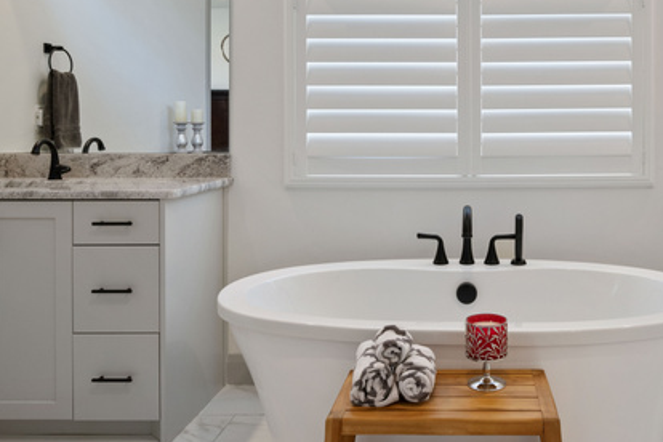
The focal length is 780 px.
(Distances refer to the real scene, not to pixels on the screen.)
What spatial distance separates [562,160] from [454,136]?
0.46 metres

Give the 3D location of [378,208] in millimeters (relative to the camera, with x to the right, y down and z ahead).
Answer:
(207, -55, 3192)

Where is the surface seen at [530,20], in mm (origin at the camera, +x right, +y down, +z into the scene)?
(802, -807, 2967)

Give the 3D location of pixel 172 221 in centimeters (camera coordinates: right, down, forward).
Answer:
(-52, -1, 281)

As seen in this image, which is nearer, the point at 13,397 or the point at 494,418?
the point at 494,418

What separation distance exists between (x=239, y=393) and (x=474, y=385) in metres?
1.53

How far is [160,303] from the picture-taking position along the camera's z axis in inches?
111

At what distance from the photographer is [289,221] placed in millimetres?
3261

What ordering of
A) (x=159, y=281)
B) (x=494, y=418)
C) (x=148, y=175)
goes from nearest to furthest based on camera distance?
(x=494, y=418) < (x=159, y=281) < (x=148, y=175)

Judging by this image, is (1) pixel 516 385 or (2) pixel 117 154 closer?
(1) pixel 516 385

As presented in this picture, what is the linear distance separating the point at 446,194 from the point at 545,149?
0.44 meters

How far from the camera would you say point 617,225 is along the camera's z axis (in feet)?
9.92

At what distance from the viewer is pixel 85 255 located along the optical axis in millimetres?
2829

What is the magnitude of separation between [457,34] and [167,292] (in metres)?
1.45

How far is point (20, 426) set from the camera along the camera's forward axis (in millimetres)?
2973

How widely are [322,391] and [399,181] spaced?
1152 millimetres

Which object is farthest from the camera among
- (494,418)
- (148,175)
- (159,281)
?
(148,175)

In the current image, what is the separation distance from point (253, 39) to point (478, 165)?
1.04 meters

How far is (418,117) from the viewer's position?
3108 millimetres

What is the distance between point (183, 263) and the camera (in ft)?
9.64

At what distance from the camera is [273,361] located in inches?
89.9

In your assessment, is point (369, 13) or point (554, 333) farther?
point (369, 13)

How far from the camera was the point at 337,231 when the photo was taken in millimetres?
3232
